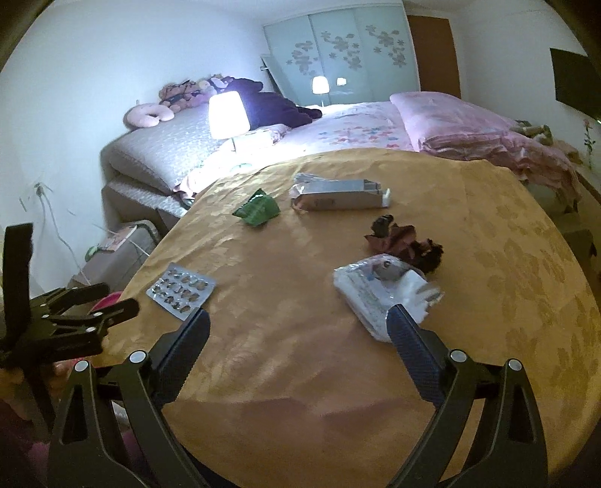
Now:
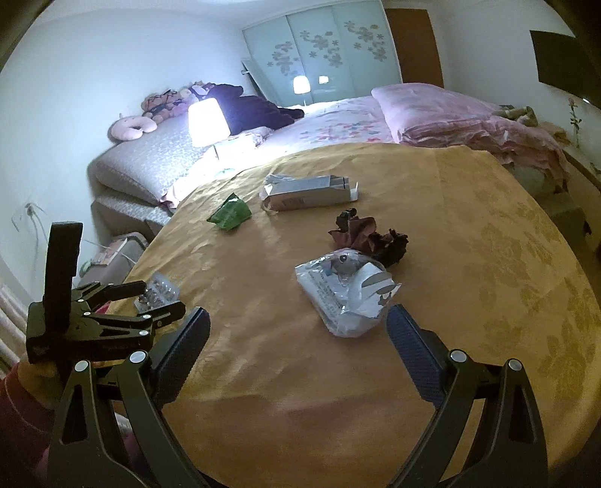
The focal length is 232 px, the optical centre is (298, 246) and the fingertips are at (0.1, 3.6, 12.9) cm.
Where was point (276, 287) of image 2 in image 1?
[310, 288]
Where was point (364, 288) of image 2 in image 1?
[417, 294]
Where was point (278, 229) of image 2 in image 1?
[309, 229]
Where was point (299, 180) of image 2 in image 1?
[331, 181]
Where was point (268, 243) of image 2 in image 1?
[299, 242]
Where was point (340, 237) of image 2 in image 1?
[377, 242]
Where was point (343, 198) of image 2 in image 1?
[375, 203]
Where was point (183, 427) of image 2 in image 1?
[205, 430]
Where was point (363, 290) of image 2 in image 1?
[415, 297]
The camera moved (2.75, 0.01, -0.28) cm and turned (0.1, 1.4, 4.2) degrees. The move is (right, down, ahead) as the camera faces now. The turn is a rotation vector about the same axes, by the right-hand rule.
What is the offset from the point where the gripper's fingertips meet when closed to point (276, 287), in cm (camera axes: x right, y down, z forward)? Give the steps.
In image 1: (310, 288)
Lens distortion: small
Corrected for the turn = (310, 288) rotated by (-0.1, -1.4, -4.2) degrees = (307, 288)
Shift in x = 307 - 276 = 31 px
Pixels from centre = 307 - 298 = 9 px
Depth = (focal length * move right - pixels from centre * move ahead) / shift = (232 * 2.75 - 9 * (-0.28)) / 31 = (638 - (-2.52)) / 31 = 640.52 / 31 = 20.7 cm
Right of the camera = (x - centre x) * depth / focal length = (276 - 298) * 20.7 / 232 = -2.0 cm
Down from the camera = (y - centre y) * depth / focal length = (287 - 246) * 20.7 / 232 = 3.7 cm
From the fingertips = (right, down, depth) - fingertips = (-2.0, 3.7, 20.7) - (0.1, 3.6, 12.9) = (-2.1, 0.1, 7.8) cm
Between the fingers? no
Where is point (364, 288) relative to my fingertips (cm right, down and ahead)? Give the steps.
In image 1: (417, 294)
Lens distortion: too large to triangulate
Depth ~ 13.7 cm
Right of the camera = (x - centre x) * depth / focal length = (364 - 298) * 13.7 / 232 = 3.9 cm
Down from the camera = (y - centre y) * depth / focal length = (288 - 246) * 13.7 / 232 = 2.5 cm
From the fingertips = (right, down, depth) - fingertips = (3.9, 2.5, 13.7) - (0.1, 3.6, 12.9) = (3.8, -1.1, 0.8) cm
Between the fingers? maybe
